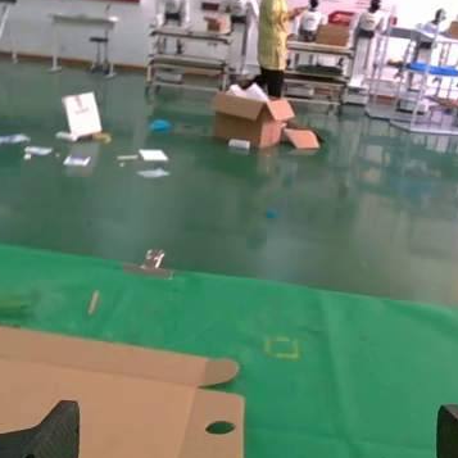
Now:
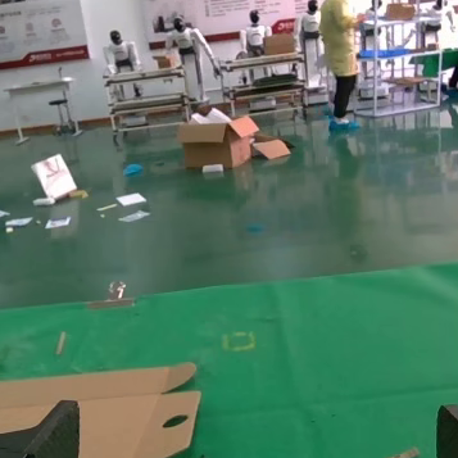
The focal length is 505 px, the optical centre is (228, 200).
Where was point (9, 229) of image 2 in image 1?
[28, 155]
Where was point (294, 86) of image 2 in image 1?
[336, 81]
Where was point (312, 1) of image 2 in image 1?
[375, 0]
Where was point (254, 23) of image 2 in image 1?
[312, 8]
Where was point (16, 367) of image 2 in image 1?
[44, 318]
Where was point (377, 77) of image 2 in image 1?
[422, 92]
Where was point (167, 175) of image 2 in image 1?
[192, 139]
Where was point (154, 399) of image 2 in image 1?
[191, 392]
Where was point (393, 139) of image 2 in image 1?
[421, 157]
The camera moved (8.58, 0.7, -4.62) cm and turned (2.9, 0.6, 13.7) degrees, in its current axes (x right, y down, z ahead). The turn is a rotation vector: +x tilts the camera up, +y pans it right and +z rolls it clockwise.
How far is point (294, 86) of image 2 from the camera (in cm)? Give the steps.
Same point in image 1: (336, 81)
Lens distortion: small
Without the rotation = (336, 81) rotated by (-2.9, -0.6, -13.7) degrees = (302, 86)
Parallax in x = 302 − 294 = 8 px, too small to triangulate
Depth by eye ≈ 662.1 cm
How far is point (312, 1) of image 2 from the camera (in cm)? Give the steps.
Same point in image 1: (375, 0)
Lens distortion: small
Without the rotation = (375, 0) rotated by (-2.9, -0.6, -13.7) degrees = (319, 2)
Parallax in x = 319 − 312 = 7 px, too small to triangulate
Depth by eye ≈ 653.9 cm
